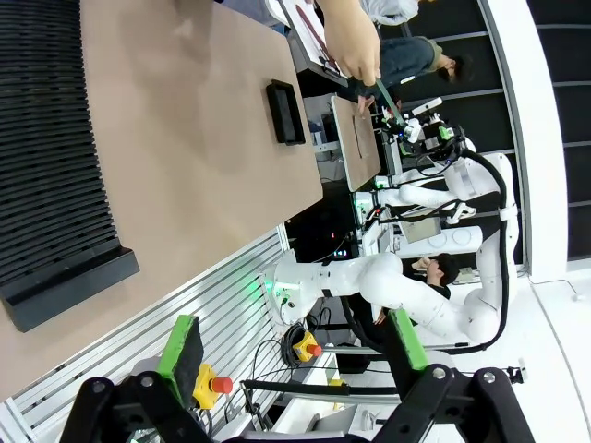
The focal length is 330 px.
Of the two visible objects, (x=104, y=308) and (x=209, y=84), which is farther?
(x=209, y=84)

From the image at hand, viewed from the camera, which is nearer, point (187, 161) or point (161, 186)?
point (161, 186)

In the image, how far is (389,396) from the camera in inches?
26.31

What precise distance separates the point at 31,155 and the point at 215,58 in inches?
19.32

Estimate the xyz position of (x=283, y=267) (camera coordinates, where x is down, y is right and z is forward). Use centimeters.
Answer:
(12.9, -3.8, 105.4)

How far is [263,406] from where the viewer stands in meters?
0.89

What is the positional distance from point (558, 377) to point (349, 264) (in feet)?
9.88

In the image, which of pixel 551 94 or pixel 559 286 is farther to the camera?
pixel 559 286

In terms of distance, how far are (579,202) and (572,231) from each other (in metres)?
0.44

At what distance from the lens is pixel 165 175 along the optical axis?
0.51m

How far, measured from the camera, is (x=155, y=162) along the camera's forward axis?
495 millimetres

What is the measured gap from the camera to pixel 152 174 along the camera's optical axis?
1.606 ft

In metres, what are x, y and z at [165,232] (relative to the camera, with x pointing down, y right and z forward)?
(0.009, -0.204, 0.502)

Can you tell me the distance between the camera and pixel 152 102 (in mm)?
496

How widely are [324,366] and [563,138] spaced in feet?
14.75

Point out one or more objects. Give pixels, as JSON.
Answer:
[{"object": "PCB", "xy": [391, 104]}]

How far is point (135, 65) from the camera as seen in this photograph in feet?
1.51

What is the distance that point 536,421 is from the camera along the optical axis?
196.9cm
